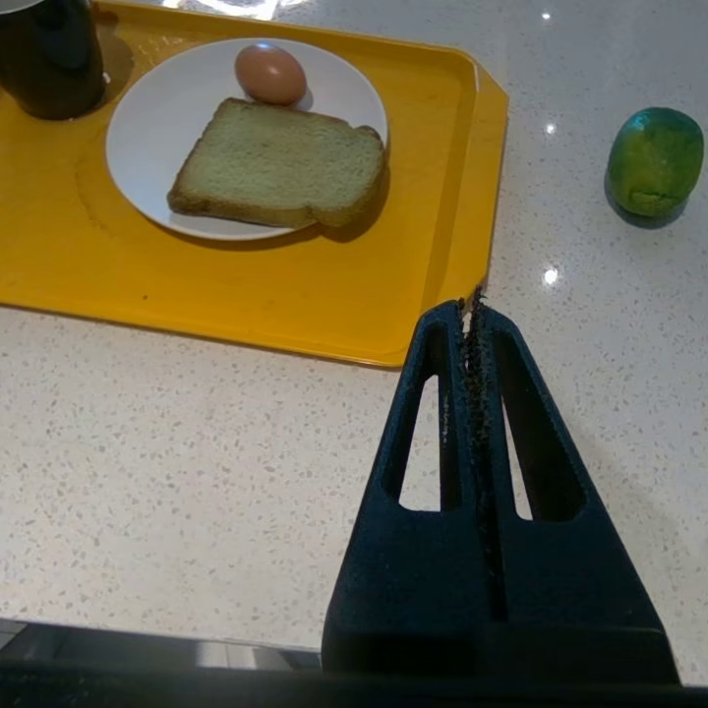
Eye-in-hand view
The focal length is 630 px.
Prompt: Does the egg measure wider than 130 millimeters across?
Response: no

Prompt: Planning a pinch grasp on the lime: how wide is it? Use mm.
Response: 60

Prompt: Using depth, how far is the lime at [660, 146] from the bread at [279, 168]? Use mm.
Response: 256

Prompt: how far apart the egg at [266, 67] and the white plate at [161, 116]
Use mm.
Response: 88

